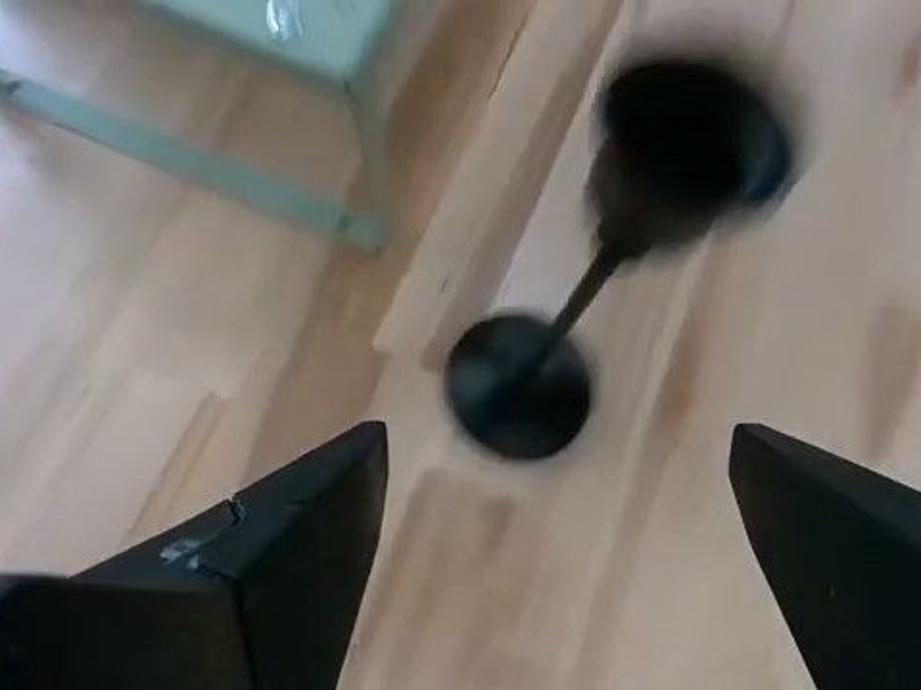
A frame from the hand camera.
1. Moving the black candlestick holder at pixel (507,380) so it sits at the pale green stand at pixel (329,54): farther from the camera, or closer to the camera?
closer
2. If the gripper stays put, does the pale green stand at pixel (329,54) need to shift left to align with it? (yes/no)
no
3. Horizontally in the image, is the pale green stand at pixel (329,54) on the left or the right of the black candlestick holder at pixel (507,380)?
left
4. The pale green stand at pixel (329,54) remains still. In the picture, must the black candlestick holder at pixel (507,380) travel down or up to get to it?
up
